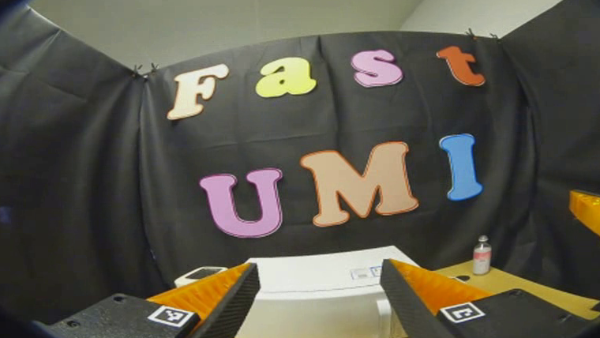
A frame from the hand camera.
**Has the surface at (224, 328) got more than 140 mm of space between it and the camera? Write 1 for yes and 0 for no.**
0

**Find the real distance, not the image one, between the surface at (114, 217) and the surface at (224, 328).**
930 mm

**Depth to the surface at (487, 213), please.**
634 mm

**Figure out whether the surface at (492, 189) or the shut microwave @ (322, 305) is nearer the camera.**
the shut microwave @ (322, 305)

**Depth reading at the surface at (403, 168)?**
737 mm

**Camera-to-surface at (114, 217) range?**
726 mm

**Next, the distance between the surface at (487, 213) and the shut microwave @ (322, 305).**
642 mm

